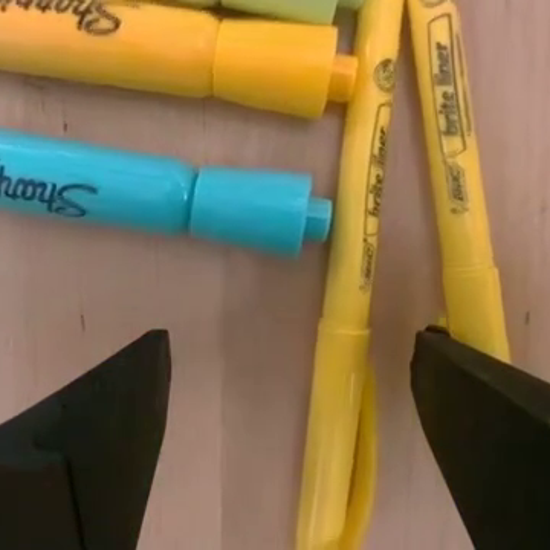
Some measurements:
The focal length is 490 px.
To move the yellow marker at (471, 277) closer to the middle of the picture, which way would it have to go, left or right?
left
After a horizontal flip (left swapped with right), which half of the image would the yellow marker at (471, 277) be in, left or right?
left
